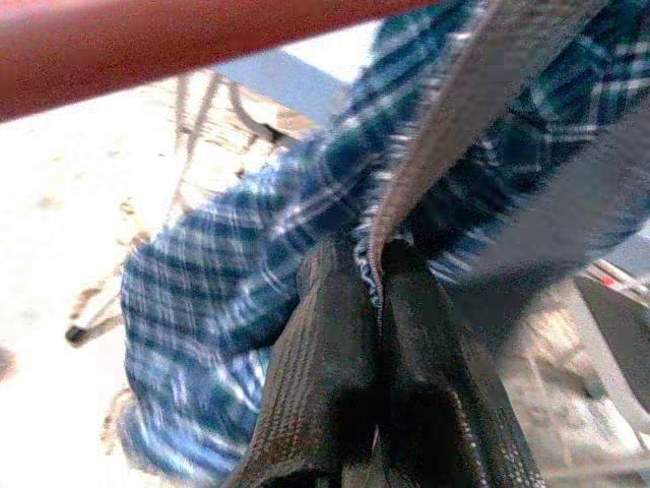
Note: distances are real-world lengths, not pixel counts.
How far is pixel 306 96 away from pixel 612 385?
829 millimetres

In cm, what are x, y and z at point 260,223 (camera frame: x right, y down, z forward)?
(-2.0, -0.5, 13.0)

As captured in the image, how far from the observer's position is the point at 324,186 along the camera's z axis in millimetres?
100

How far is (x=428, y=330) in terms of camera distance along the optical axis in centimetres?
6.1

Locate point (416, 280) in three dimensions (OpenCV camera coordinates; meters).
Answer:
(0.015, 0.007, 0.069)

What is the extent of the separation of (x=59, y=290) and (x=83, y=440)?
296 millimetres

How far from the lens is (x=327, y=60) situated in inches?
13.09

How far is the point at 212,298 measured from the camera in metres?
0.15

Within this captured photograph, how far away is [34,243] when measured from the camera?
2.824ft

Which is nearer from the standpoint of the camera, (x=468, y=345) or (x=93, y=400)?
(x=468, y=345)

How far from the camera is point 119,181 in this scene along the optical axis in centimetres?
105.4

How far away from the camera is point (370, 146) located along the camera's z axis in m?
0.09

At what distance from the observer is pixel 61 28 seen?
0.08m

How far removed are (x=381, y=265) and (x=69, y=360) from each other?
34.17 inches

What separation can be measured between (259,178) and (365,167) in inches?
2.05

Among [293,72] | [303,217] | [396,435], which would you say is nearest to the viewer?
[396,435]

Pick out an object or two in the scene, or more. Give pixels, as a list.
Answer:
- hanger bar [151, 46]
- plaid garment [253, 294]

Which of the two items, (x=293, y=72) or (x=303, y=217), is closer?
(x=303, y=217)
